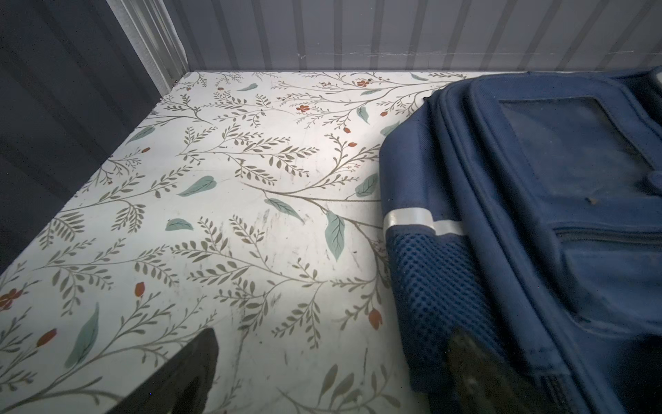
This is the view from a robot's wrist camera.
camera depth of the spot at <306, 359> - 13 cm
the spot at <485, 382> depth from viewpoint - 7 cm
measured depth of the spot at <332, 324> - 14 cm
true distance the spot at <136, 97> to the spot at <528, 155> - 45 cm
depth at the spot at <513, 311> - 10 cm
the spot at <485, 382> ↔ the spot at <332, 324> distance - 8 cm
distance between the spot at <513, 311> and the spot at <306, 359> - 10 cm
larger camera distance the spot at <264, 394> or the spot at <136, 97> - the spot at <136, 97>
